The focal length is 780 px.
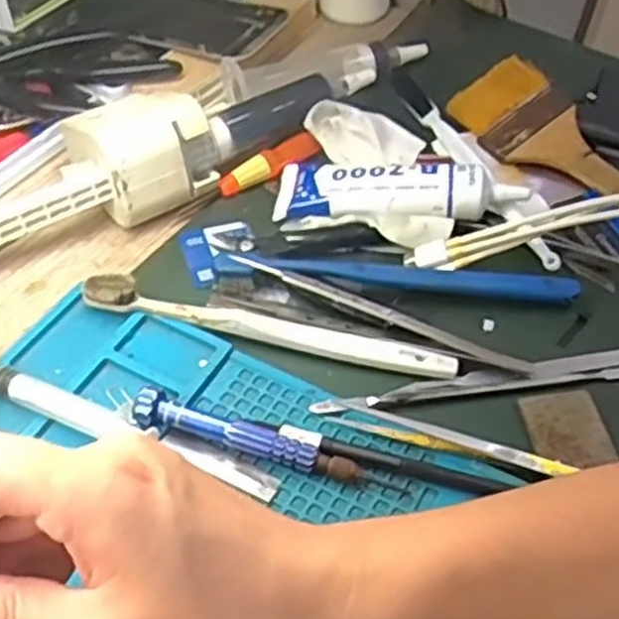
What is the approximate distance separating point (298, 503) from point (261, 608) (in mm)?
105

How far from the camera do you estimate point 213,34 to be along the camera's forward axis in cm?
53.7

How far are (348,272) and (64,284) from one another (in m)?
0.148

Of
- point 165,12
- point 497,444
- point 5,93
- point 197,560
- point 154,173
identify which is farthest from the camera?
point 165,12

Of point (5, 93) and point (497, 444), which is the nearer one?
point (497, 444)

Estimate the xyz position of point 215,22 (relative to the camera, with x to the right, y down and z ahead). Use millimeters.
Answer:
(-61, -183, 546)

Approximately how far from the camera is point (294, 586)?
0.229 metres

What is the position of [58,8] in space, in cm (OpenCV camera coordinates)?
(-17.0, -20.0, 57.1)

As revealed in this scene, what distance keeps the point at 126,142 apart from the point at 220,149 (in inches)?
2.23

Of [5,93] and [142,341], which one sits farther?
[5,93]

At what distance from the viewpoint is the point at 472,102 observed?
1.644 feet

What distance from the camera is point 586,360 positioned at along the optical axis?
0.382 m

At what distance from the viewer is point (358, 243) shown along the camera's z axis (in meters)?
0.434

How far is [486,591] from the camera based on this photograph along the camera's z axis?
247 mm

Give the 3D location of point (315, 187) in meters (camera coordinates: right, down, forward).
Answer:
(0.004, -0.065, 0.446)

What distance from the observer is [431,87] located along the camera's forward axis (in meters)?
0.548

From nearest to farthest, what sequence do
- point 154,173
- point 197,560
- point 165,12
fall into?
point 197,560 < point 154,173 < point 165,12

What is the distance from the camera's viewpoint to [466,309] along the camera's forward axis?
1.322 feet

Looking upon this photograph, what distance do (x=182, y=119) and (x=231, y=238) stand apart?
0.065 metres

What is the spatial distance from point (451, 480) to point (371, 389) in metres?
0.064

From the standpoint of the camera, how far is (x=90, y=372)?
1.212 ft

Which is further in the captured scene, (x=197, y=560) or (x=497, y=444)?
(x=497, y=444)
